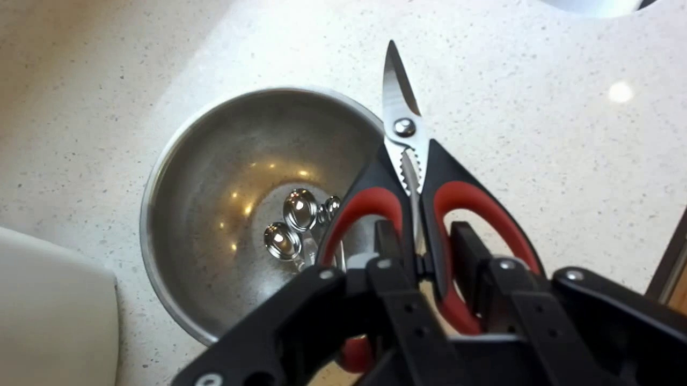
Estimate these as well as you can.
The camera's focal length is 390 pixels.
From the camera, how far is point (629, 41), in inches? around 14.6 inches
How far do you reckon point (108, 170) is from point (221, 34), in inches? around 6.5 inches
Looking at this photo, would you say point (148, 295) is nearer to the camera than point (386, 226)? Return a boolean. false
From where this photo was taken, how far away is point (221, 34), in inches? around 14.9 inches
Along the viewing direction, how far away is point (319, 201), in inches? around 13.3 inches
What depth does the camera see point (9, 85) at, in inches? around 14.6 inches
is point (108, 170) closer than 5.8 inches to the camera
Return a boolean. false
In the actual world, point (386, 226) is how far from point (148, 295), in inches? around 10.5 inches
